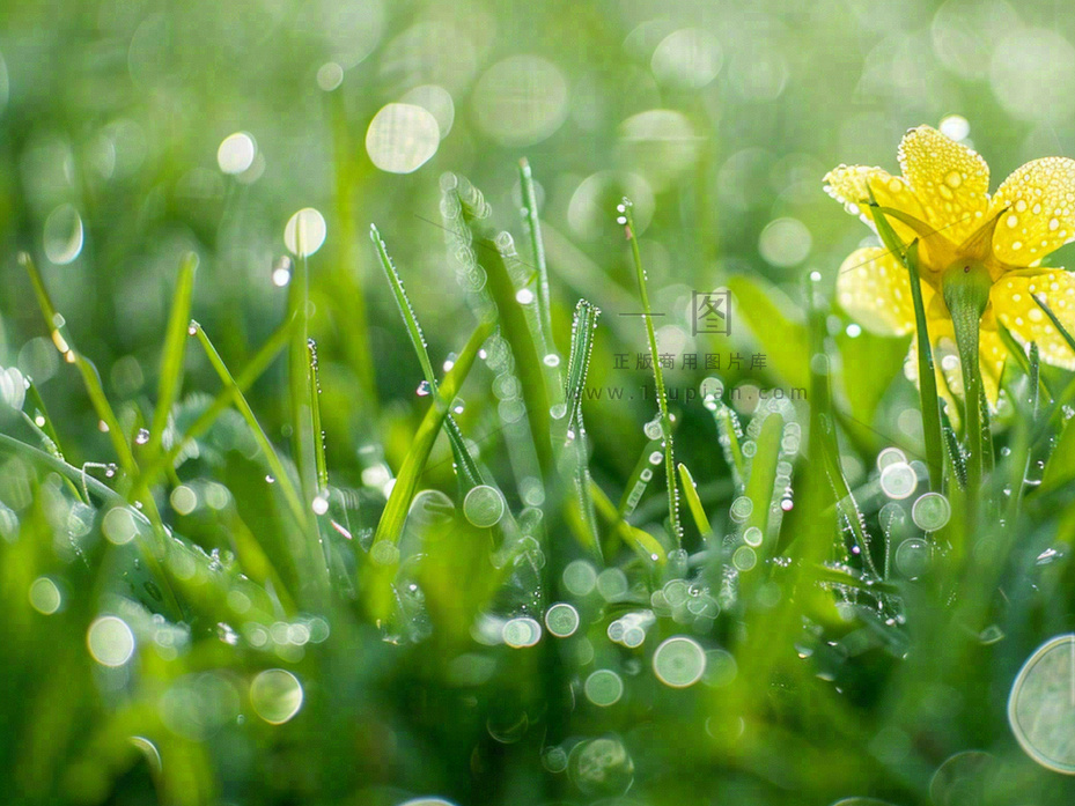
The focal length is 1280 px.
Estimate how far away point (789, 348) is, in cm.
14.4
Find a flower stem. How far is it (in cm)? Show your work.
Location: (966, 340)
Edge pixels: (964, 263), (972, 512)
Apparent size = sqrt((972 - 964)**2 + (512 - 263)**2) = 249 px
Physical size ~ 2.1 cm
Distance from the camera = focal length * physical size / apparent size = 1280 * 2.1 / 249 = 10.8 cm
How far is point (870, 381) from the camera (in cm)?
13.7
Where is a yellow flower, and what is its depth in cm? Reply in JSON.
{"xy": [974, 245], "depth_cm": 10.9}
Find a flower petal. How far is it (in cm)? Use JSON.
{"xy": [1046, 209], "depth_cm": 11.1}
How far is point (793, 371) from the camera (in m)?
0.143
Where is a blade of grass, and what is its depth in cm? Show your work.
Location: (657, 374)
Edge pixels: (626, 201), (679, 542)
Apparent size = sqrt((679 - 626)**2 + (542 - 201)**2) = 345 px
Physical size ~ 2.9 cm
Distance from the camera = focal length * physical size / apparent size = 1280 * 2.9 / 345 = 10.8 cm
